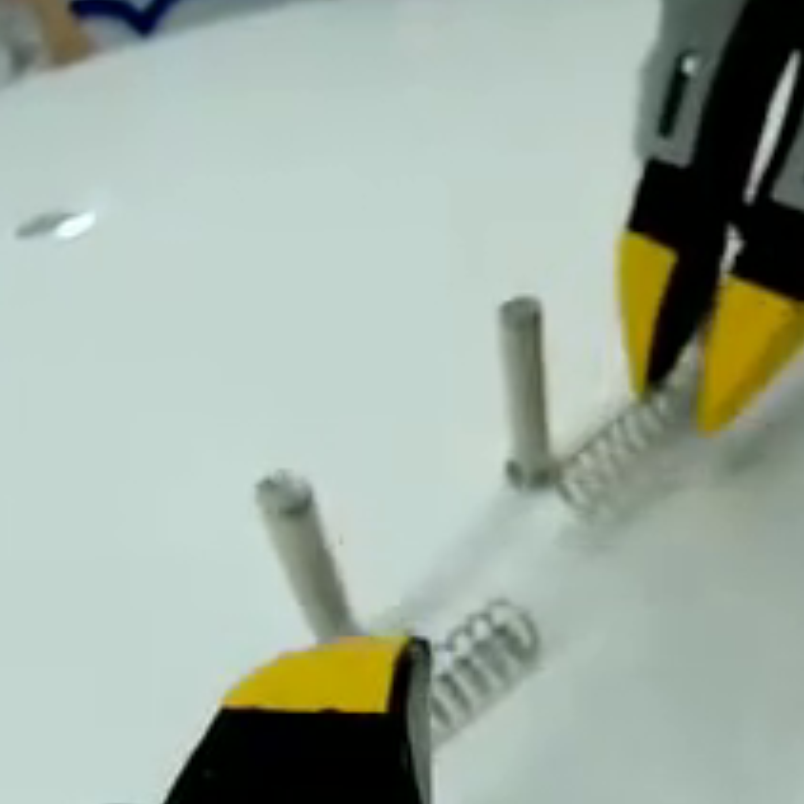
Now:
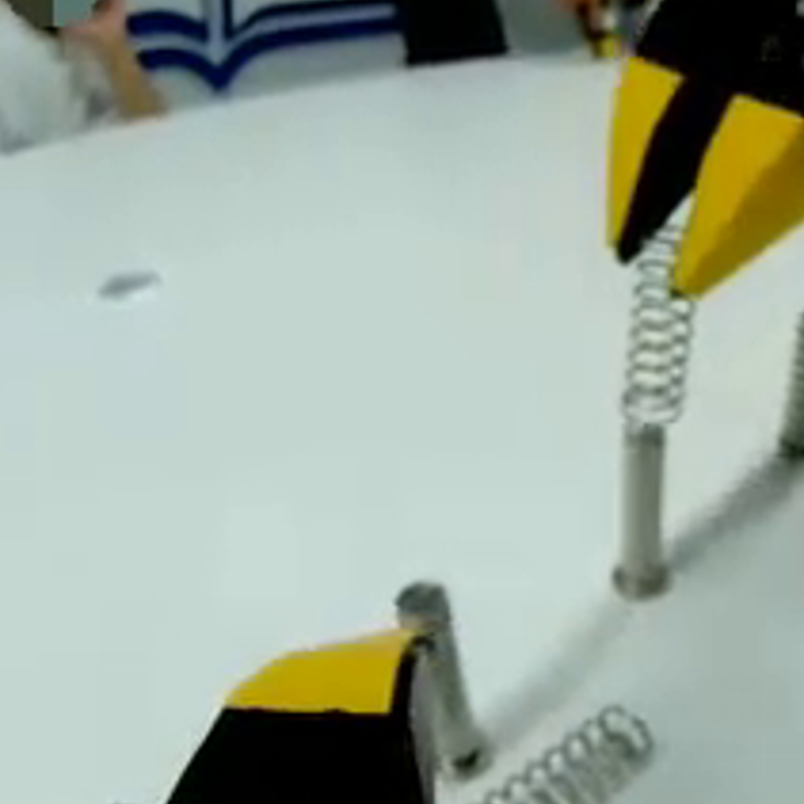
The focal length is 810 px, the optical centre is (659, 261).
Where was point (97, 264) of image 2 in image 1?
[19, 208]
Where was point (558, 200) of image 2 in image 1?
[471, 110]
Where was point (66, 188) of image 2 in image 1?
out of view
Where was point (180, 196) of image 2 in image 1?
[100, 137]
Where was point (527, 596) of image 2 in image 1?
[424, 499]
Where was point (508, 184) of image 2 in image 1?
[423, 99]
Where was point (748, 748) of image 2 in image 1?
[647, 643]
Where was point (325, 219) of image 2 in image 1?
[240, 145]
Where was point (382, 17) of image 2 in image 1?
out of view
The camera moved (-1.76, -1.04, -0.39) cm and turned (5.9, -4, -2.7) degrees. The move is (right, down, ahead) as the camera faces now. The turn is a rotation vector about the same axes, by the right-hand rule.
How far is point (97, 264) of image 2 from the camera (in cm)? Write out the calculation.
Match in image 1: (19, 208)
Lens distortion: too large to triangulate
Depth ≈ 43.5 cm
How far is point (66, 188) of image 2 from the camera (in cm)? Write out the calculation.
Match in image 1: out of view, so can't triangulate
Depth ≈ 59.6 cm
